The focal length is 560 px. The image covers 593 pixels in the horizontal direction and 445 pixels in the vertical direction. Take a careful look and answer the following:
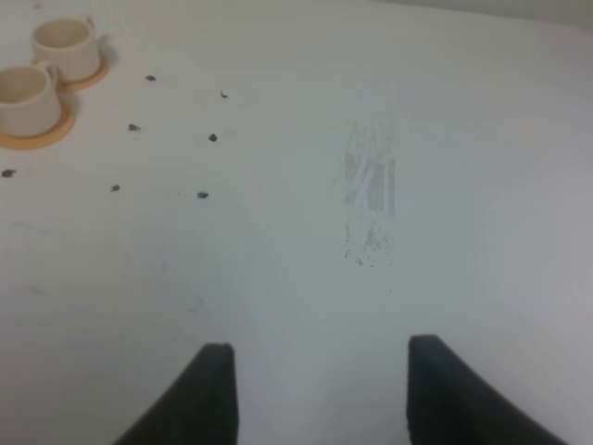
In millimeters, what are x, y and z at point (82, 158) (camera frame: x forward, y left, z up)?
(472, 179, 54)

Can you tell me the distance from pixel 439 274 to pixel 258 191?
15.7 centimetres

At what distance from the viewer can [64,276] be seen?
0.399m

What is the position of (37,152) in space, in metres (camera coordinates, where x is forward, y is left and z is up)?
(0.472, 0.216, 0.059)

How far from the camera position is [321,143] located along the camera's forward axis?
501mm

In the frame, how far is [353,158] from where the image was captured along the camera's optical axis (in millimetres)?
490

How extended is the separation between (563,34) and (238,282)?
1.588 feet

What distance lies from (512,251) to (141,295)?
27.9cm

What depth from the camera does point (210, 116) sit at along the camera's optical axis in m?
0.514

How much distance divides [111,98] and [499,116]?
36.2cm

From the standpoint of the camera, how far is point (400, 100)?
545mm

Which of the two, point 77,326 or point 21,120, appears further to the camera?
point 21,120

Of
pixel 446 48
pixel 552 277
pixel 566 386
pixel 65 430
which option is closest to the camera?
pixel 65 430

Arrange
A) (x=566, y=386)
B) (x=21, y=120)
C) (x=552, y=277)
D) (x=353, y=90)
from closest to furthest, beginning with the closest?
(x=566, y=386), (x=552, y=277), (x=21, y=120), (x=353, y=90)

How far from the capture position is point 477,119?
53.4 cm

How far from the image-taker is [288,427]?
34.3cm

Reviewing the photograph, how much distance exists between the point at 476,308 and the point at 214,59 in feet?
1.142

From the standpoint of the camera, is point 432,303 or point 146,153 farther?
point 146,153

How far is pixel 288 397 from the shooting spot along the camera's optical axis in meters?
0.355

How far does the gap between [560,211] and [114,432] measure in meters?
0.372

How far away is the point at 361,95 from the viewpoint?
0.545 metres

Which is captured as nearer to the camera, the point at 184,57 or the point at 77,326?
the point at 77,326

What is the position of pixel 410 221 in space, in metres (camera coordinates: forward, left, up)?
(0.450, -0.090, 0.002)
